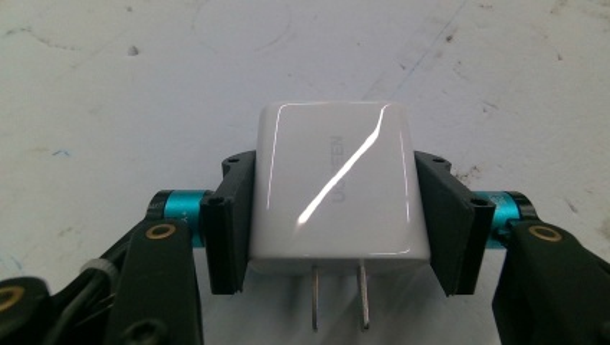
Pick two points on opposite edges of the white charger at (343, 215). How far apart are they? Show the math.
Real span ≈ 4.1 cm
Endpoints: (252, 215), (423, 215)
Span in pixels = 423 − 252 = 171 px
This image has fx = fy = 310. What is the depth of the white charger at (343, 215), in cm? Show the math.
Distance from the camera = focal length × real span ÷ span in pixels = 310 × 4.1 ÷ 171 = 7.4 cm
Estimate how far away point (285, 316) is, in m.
0.10
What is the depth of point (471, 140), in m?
0.12
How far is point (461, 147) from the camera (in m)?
0.12
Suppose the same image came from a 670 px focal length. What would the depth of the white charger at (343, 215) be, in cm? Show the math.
Distance from the camera = focal length × real span ÷ span in pixels = 670 × 4.1 ÷ 171 = 16.1 cm
